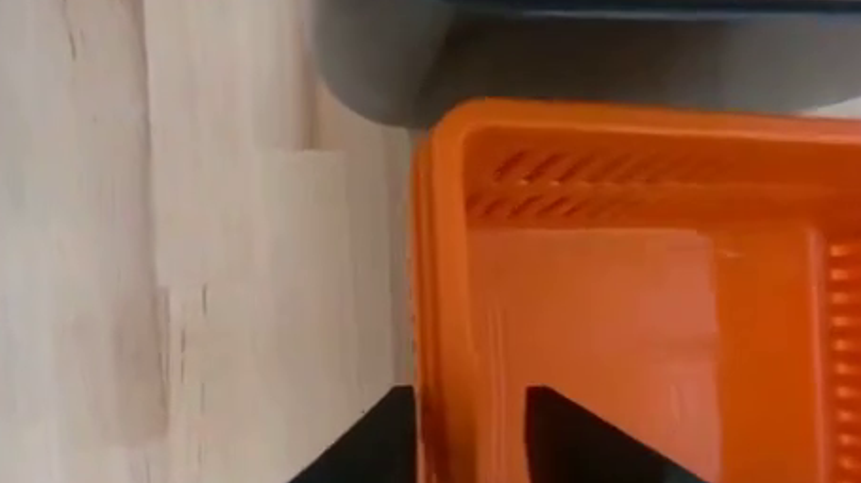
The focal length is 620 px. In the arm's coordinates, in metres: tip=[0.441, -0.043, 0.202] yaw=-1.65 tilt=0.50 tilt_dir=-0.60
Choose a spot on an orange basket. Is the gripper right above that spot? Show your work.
Orange basket: pixel (671, 340)
Going straight down, the gripper lands at: (333, 366)
Offset right in the picture ≈ 0.084 m
Offset up in the picture ≈ 0.012 m
Picture right, in the arm's axes = (cos(yaw), sin(yaw)) = (cos(-1.65), sin(-1.65)) = (-0.079, -0.997)
Picture up, in the arm's axes = (-sin(yaw), cos(yaw)) = (0.997, -0.079)
Move = offset right × picture right + offset up × picture up = 0.084 × (-0.079, -0.997) + 0.012 × (0.997, -0.079) = (0.005, -0.085) m
New position = tip + move = (0.441, -0.043) + (0.005, -0.085) = (0.446, -0.128) m
Distance to move = √(0.005² + (-0.085)²) = 0.085 m
Lined up (within 0.02 m)? 0.085 ≥ 0.02, so no
